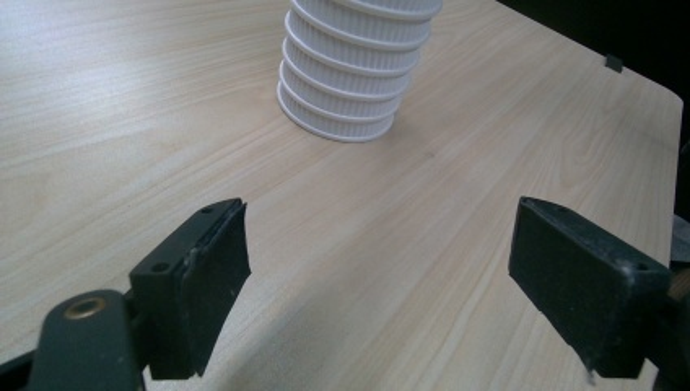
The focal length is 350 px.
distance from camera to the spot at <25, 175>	14.8 cm
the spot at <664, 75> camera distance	49.8 cm
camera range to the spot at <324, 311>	14.2 cm
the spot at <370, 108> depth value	19.9 cm
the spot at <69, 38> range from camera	21.2 cm
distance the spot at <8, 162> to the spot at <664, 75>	70.8 cm
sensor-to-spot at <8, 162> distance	15.0 cm
